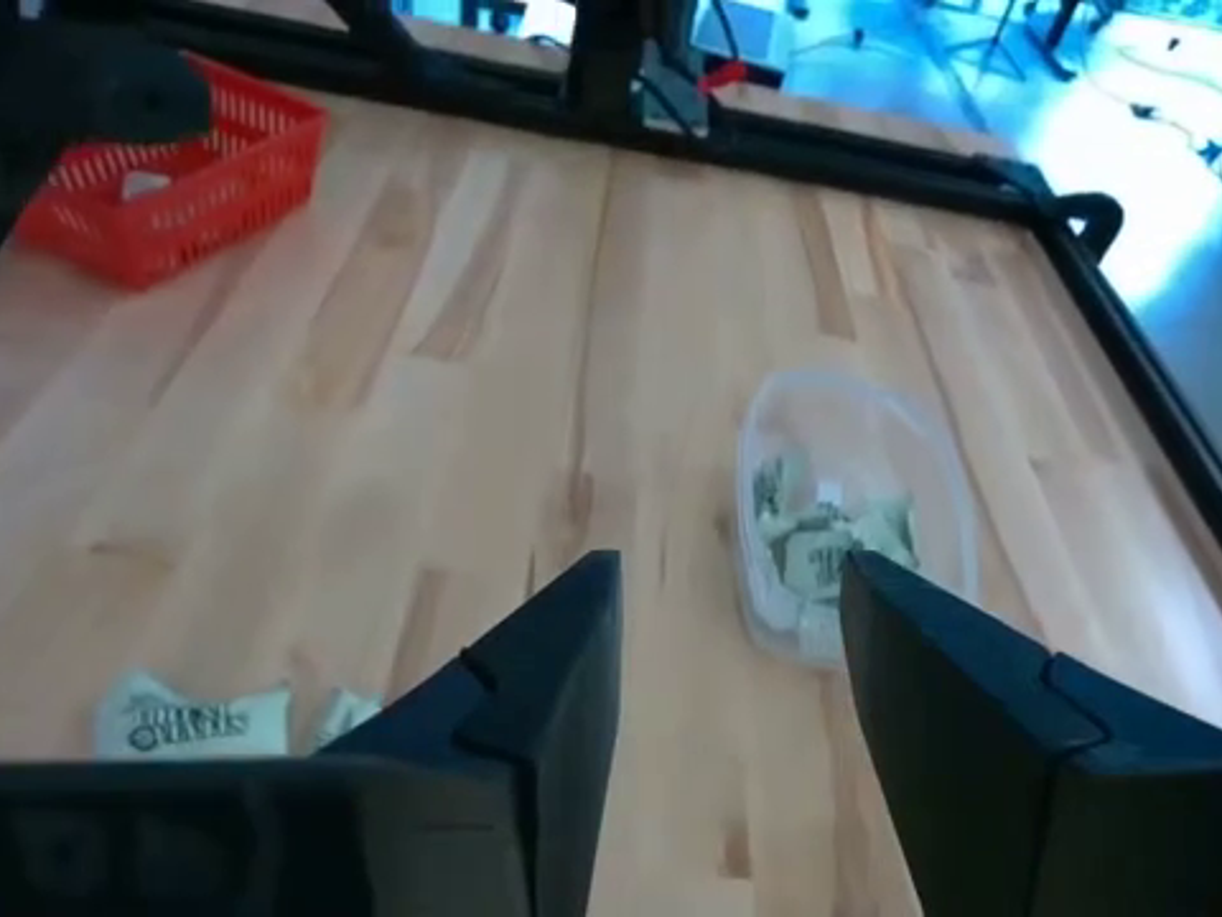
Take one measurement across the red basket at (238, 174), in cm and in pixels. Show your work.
True span: about 15.2 cm
Edge pixels: (74, 261), (291, 97)
Apparent span = sqrt((291 - 74)^2 + (261 - 97)^2) = 272 px
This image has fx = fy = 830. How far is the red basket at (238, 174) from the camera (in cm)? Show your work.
Distance = focal length * true span / apparent span = 830 * 15.2 / 272 = 46.4 cm
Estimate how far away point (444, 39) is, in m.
0.67
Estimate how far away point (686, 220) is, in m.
0.57
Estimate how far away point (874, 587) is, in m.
0.09
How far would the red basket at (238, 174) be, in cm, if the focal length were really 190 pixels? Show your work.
Distance = focal length * true span / apparent span = 190 * 15.2 / 272 = 10.6 cm
